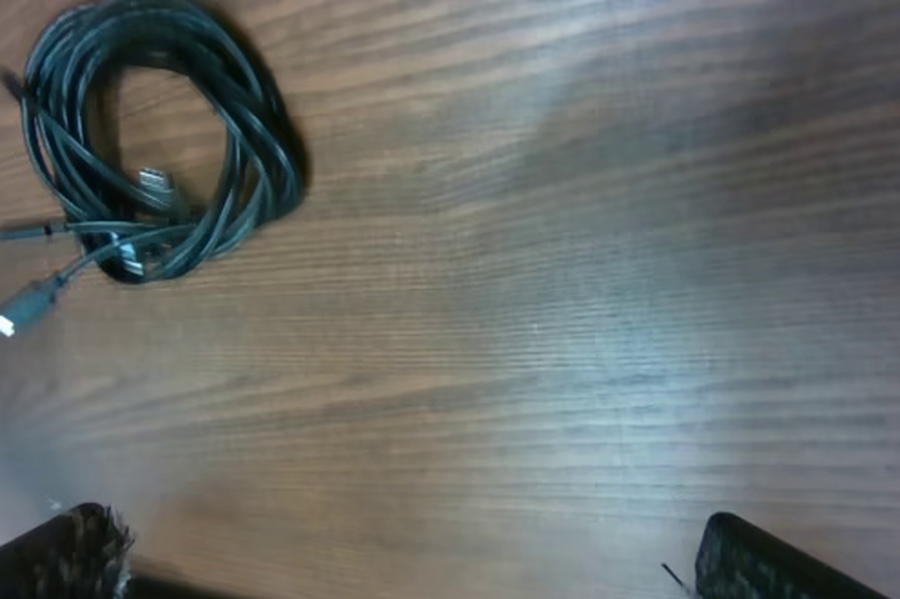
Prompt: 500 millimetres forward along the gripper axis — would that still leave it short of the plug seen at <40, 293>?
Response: nope

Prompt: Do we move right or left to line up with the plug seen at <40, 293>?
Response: left

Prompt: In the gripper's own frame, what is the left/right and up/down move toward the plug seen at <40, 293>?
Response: left by 222 millimetres, then down by 55 millimetres

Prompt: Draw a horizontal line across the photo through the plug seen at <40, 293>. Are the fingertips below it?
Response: yep

